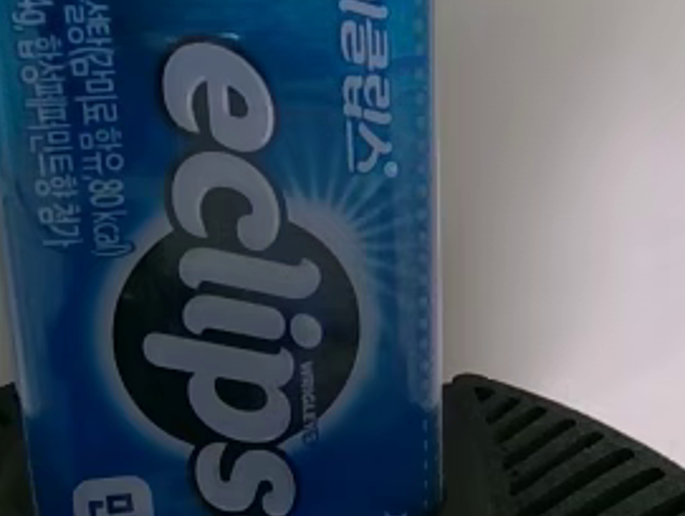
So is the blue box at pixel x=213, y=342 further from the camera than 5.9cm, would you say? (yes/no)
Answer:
Yes
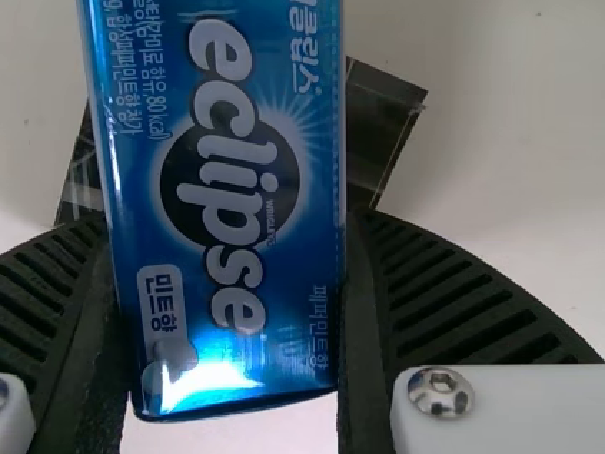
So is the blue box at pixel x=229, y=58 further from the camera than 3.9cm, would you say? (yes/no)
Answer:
Yes
